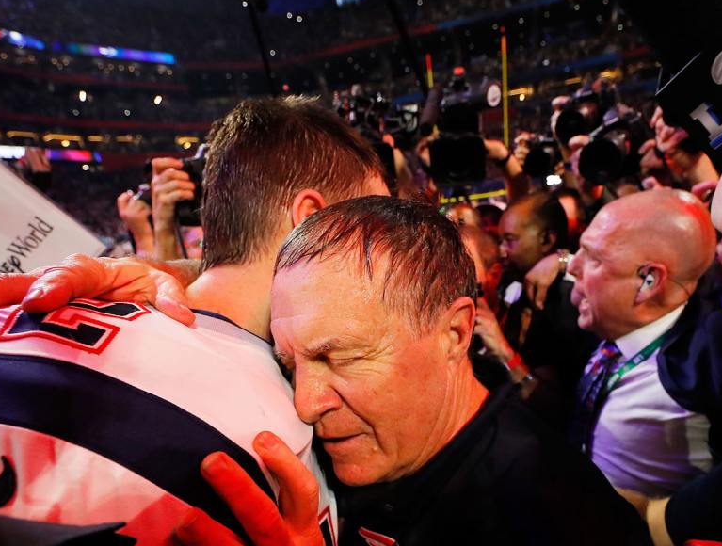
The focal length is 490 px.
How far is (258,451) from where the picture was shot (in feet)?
2.76

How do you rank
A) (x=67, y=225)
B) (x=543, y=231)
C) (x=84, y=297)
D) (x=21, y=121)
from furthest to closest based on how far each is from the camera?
(x=21, y=121)
(x=543, y=231)
(x=67, y=225)
(x=84, y=297)

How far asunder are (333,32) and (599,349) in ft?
114

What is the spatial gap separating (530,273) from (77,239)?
3171 mm

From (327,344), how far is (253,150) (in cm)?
66

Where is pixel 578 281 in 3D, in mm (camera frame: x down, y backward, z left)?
(58, -2946, -1260)

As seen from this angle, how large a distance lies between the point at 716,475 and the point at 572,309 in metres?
2.12

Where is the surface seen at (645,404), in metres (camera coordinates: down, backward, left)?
(0.66, -2.50, -1.41)

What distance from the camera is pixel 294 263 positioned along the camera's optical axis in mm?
1143

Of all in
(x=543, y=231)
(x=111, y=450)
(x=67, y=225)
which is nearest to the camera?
(x=111, y=450)

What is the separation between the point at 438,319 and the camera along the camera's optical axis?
1190 millimetres

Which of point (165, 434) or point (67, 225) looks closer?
point (165, 434)

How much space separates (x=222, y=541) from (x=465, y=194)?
5001 millimetres

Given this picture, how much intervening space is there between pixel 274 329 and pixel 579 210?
5014 mm

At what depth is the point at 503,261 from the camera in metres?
4.61

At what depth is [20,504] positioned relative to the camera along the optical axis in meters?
0.67

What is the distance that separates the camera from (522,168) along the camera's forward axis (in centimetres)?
571

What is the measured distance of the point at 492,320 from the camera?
3.14 m

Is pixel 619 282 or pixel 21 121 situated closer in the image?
pixel 619 282

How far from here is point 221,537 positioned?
722 millimetres

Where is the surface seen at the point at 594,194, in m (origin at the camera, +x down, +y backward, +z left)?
(-0.87, -5.75, -2.60)

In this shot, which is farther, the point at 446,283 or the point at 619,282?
the point at 619,282

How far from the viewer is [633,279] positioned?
2.59 metres
